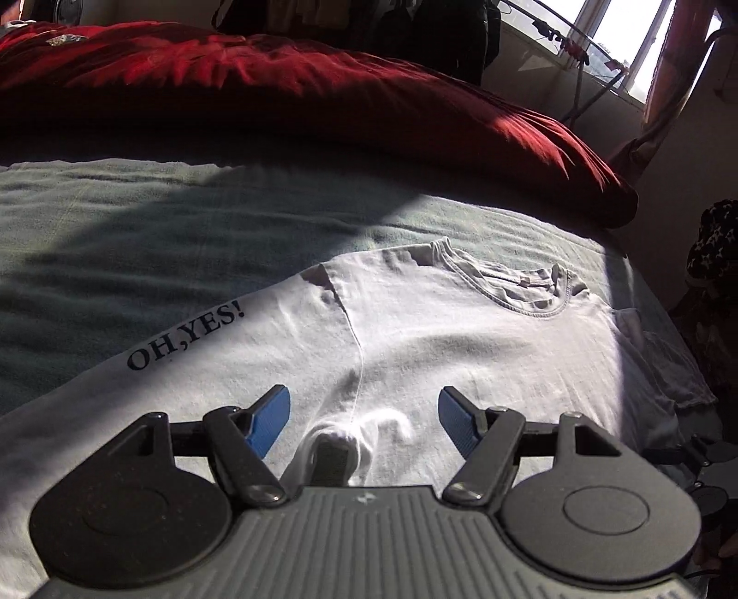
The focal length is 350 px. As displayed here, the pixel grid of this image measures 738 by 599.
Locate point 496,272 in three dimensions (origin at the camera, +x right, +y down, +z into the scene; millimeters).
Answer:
(147, -43, 366)

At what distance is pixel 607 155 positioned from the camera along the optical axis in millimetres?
1599

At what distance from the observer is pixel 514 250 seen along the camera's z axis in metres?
0.422

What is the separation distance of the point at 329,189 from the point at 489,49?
1815 mm

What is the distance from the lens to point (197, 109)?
0.370m

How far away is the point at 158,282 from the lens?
0.746 feet

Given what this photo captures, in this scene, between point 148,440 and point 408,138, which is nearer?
point 148,440

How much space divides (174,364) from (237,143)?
13.48 inches

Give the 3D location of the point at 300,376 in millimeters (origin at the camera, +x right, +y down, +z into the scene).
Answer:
(-40, 41, 211)

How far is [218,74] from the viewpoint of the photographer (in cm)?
37.2

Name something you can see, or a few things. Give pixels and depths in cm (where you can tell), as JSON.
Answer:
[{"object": "window", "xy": [622, 36]}, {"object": "green bed cover", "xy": [138, 240], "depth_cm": 24.7}, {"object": "red duvet", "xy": [322, 106], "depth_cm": 42.2}]

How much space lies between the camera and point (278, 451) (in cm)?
17.5

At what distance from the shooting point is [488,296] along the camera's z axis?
33.2 centimetres

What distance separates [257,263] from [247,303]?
1.81 inches

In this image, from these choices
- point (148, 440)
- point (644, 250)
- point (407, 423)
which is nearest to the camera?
point (148, 440)

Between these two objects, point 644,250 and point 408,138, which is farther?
point 644,250

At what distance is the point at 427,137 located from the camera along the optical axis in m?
0.489

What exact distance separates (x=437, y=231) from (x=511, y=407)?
0.736 feet
